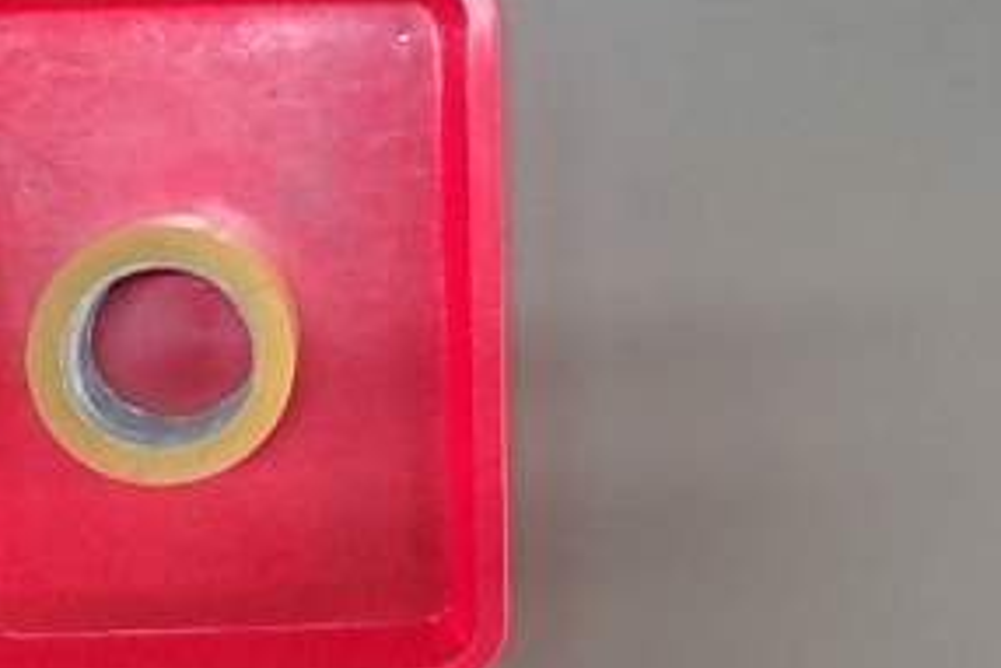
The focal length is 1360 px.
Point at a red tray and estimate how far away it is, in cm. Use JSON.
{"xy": [285, 99], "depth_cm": 59.1}
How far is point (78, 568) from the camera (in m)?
0.631
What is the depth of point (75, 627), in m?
0.637
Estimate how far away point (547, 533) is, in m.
0.635
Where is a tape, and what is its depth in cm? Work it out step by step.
Location: (134, 445)
Edge pixels: (26, 351), (295, 351)
Apparent size = 295 - 26 = 269 px
True size: about 11.3 cm
Distance = focal length * true size / apparent size = 1360 * 11.3 / 269 = 57.1 cm
